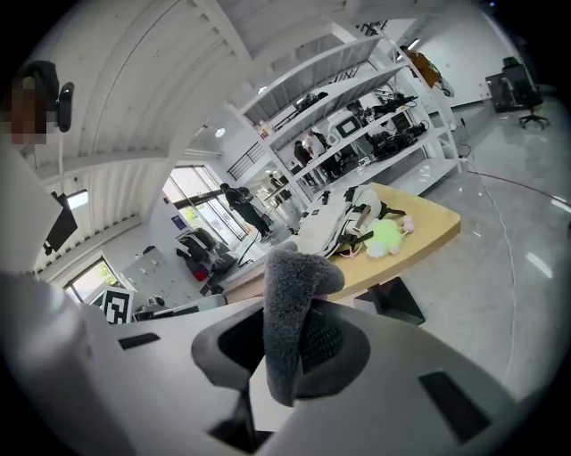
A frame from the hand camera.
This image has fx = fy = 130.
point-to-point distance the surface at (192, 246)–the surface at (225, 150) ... 6.04m
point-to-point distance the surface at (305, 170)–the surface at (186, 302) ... 3.03m
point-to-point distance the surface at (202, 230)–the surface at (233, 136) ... 5.66m
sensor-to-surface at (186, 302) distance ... 2.09m
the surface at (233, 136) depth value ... 6.03m
